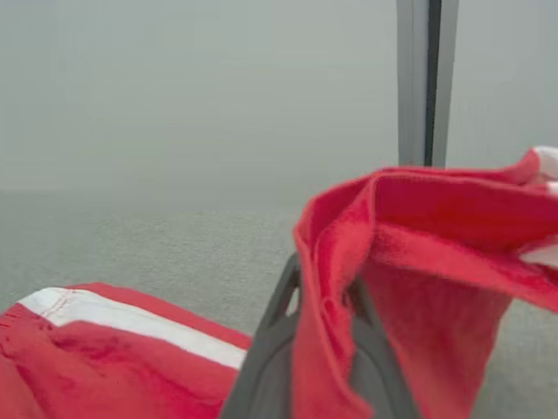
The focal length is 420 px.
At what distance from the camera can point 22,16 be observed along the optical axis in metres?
0.714

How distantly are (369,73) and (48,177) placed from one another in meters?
0.742

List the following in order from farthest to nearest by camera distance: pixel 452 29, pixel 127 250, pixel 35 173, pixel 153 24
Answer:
pixel 35 173 → pixel 153 24 → pixel 452 29 → pixel 127 250

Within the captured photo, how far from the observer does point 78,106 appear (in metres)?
0.782

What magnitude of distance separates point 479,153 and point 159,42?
1.559ft

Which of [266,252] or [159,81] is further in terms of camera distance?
[159,81]

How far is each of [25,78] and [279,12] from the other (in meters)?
0.516

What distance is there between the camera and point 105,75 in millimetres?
713

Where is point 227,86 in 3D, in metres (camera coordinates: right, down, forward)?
(-0.073, -0.176, 0.627)

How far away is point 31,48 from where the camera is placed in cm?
74.7

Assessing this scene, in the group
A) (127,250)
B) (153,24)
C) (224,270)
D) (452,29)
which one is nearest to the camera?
(224,270)

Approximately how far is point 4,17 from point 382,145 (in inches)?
25.42

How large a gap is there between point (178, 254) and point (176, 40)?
0.411 metres

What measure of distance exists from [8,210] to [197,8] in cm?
34.1

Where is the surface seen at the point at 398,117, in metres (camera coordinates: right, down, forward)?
(0.157, -0.121, 0.548)

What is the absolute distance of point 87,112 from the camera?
0.778 meters

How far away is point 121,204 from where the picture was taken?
0.419 meters

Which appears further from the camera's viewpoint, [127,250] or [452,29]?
[452,29]

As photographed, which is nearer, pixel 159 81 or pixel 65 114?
pixel 159 81

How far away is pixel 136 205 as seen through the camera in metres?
0.411

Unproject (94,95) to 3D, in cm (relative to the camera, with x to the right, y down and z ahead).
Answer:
(-30.9, -18.9, 74.9)

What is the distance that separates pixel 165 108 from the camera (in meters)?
0.697

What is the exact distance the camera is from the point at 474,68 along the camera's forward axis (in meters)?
0.484
